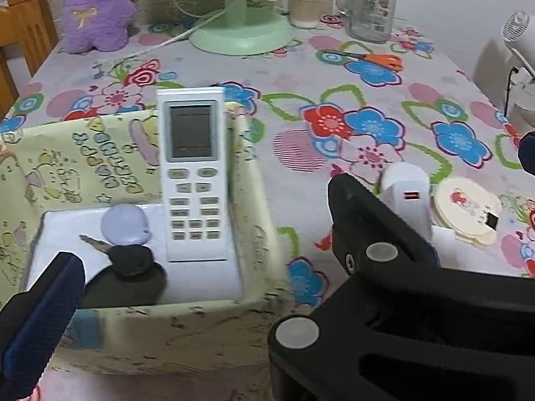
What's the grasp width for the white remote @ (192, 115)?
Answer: 4.4 cm
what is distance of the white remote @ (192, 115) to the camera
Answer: 22.6 cm
